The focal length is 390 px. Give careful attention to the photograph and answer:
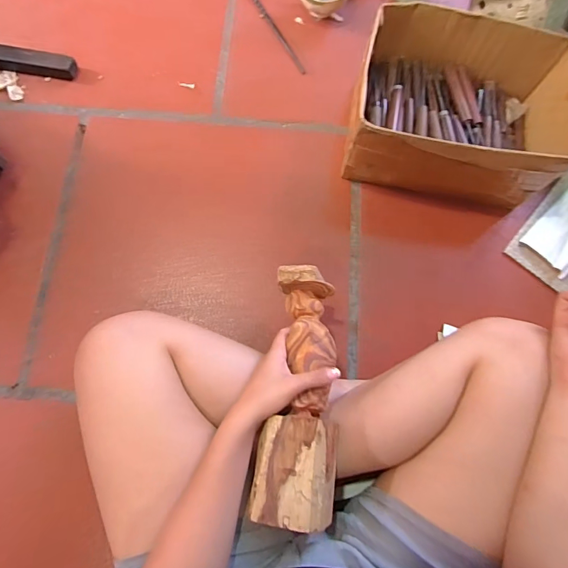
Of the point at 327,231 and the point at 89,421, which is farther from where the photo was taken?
the point at 327,231

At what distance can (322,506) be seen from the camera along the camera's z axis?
16.60 inches

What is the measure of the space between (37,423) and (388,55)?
858mm

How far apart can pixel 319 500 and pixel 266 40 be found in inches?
32.06

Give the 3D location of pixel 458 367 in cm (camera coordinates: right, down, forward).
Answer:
(20.2, 9.7, 45.3)

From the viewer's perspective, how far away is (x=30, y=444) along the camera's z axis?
59.5cm

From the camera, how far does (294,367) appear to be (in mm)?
485

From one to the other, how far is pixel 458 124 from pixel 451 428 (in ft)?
1.65

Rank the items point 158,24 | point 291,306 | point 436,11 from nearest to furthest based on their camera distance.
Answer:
point 291,306 → point 436,11 → point 158,24

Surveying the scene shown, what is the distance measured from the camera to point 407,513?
1.448ft

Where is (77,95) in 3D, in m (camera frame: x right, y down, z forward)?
(-0.393, -0.359, 0.738)

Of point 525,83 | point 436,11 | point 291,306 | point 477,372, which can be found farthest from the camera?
point 525,83

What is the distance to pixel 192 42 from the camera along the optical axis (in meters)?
0.79

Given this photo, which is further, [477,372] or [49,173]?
[49,173]

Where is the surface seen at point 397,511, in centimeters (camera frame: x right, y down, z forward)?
(13.0, 26.1, 44.6)

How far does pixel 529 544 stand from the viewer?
1.260 feet

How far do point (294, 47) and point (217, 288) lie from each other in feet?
1.68

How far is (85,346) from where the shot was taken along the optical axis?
46.6cm

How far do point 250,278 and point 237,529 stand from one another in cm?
36.6

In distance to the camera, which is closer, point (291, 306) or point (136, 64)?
point (291, 306)

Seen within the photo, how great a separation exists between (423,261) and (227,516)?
0.53 meters

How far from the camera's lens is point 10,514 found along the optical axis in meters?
0.57

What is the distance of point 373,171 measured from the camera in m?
0.66
